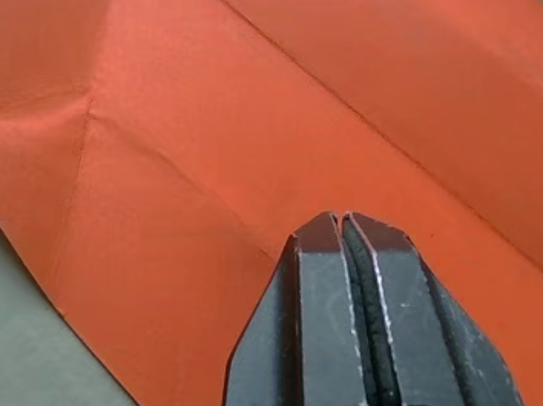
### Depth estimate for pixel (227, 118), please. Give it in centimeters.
11.7 cm

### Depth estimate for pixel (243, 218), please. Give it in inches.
4.1 in

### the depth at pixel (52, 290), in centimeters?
8.9 cm

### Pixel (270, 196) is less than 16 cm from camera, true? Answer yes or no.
Yes

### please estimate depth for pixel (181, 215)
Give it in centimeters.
10.2 cm

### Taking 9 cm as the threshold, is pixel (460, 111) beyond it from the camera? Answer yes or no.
Yes

